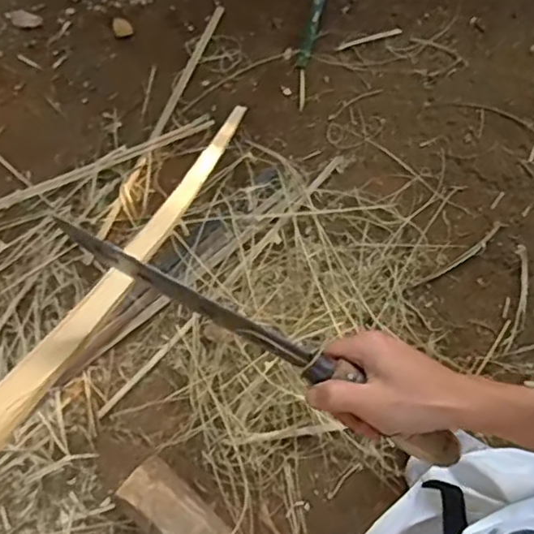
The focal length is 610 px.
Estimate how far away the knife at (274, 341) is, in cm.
47.7
